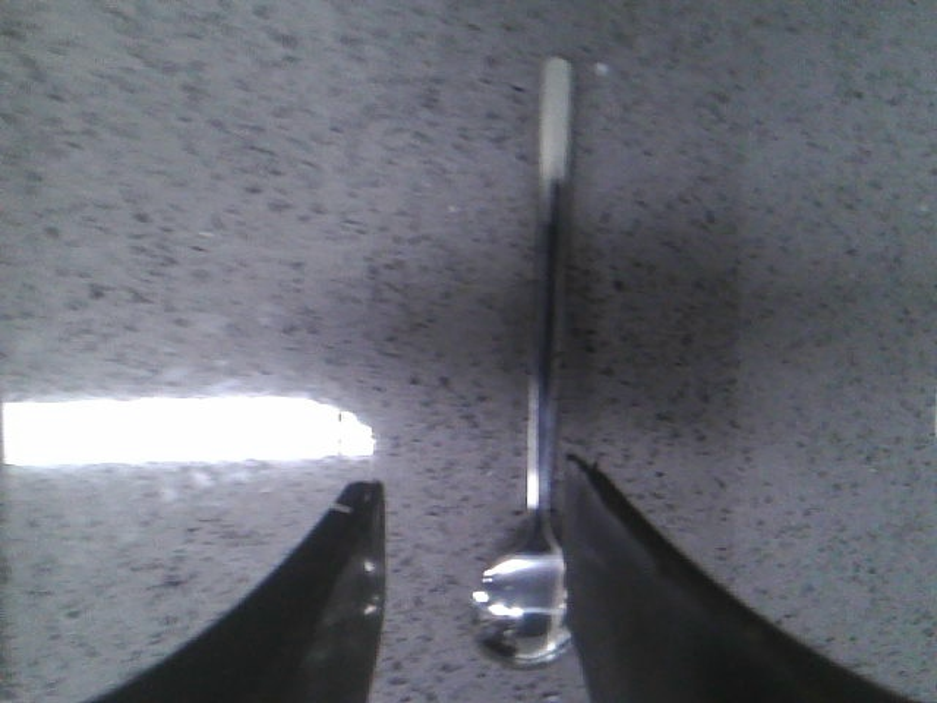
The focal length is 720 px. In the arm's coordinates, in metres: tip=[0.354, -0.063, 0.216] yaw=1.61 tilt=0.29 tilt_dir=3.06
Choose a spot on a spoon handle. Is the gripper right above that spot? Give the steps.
Spoon handle: pixel (558, 72)
Where the gripper would land: (466, 418)
Error right in the image ≈ 0.029 m
Error up in the image ≈ 0.101 m
Image right, in the arm's axes = (cos(yaw), sin(yaw)) = (cos(1.61), sin(1.61)) = (-0.039, 0.999)
Image up, in the arm's axes = (-sin(yaw), cos(yaw)) = (-0.999, -0.039)
Move = error right × image right + error up × image up = 0.029 × (-0.039, 0.999) + 0.101 × (-0.999, -0.039) = (-0.102, 0.025) m
New position = tip + move = (0.354, -0.063) + (-0.102, 0.025) = (0.252, -0.038) m
Distance to move = √((-0.102)² + 0.025²) = 0.105 m
Lined up (within 0.02 m)? 0.105 ≥ 0.02, so no
